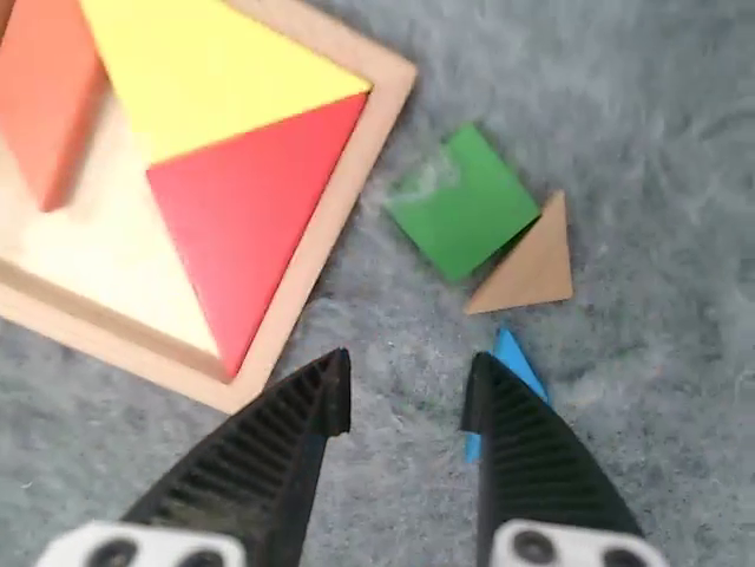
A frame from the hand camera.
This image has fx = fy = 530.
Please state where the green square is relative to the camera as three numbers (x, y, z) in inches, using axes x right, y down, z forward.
(1.1, -0.9, 6.4)

